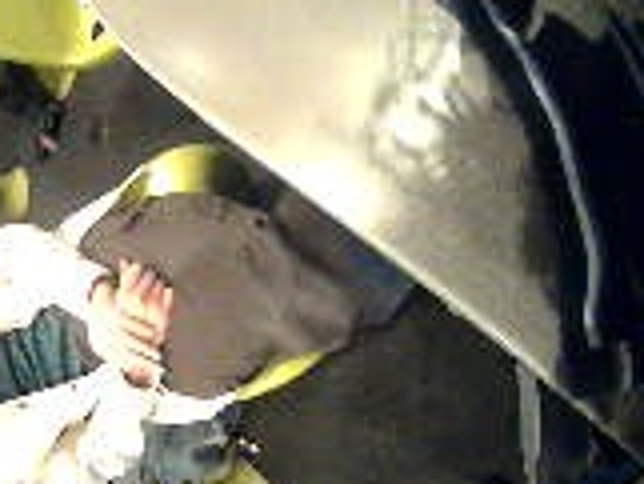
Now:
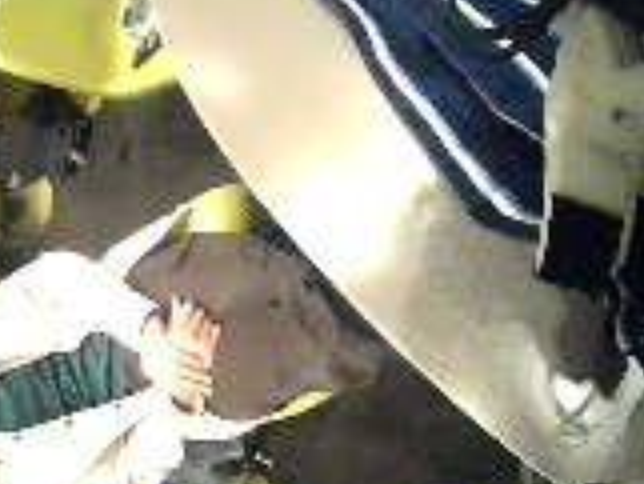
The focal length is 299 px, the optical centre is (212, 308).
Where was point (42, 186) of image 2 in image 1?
[16, 176]
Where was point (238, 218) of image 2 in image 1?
[201, 177]
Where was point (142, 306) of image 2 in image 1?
[90, 271]
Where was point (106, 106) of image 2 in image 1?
[75, 87]
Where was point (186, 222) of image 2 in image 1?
[143, 185]
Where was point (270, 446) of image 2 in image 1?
[253, 430]
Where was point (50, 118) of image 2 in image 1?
[21, 105]
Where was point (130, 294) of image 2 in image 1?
[81, 262]
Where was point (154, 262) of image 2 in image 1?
[105, 226]
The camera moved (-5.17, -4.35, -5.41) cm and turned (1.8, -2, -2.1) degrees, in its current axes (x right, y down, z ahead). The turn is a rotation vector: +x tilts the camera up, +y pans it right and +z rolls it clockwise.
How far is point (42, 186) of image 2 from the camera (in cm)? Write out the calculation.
In image 1: (16, 176)
Lens distortion: too large to triangulate
Depth ≈ 216.5 cm
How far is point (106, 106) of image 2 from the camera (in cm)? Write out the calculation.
In image 1: (75, 87)
Lens distortion: too large to triangulate
Depth ≈ 144.9 cm
